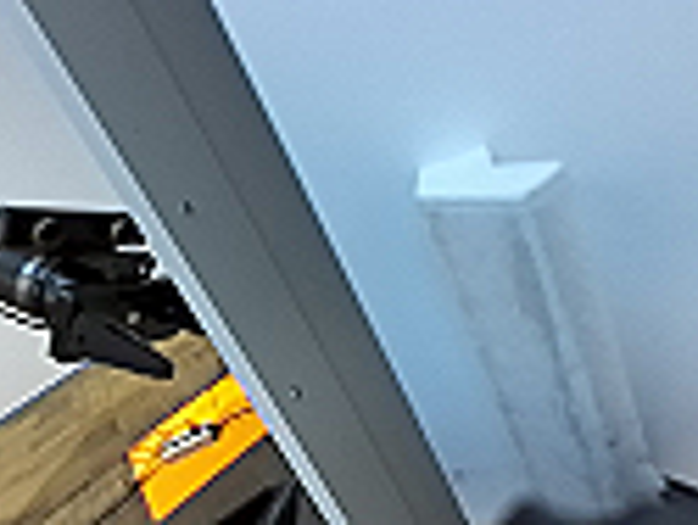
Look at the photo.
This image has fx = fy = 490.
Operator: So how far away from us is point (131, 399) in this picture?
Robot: 2.58 m.
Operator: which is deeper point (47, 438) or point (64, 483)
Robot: Point (47, 438).
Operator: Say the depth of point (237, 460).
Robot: 1.81 m.
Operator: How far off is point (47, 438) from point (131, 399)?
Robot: 0.48 m.
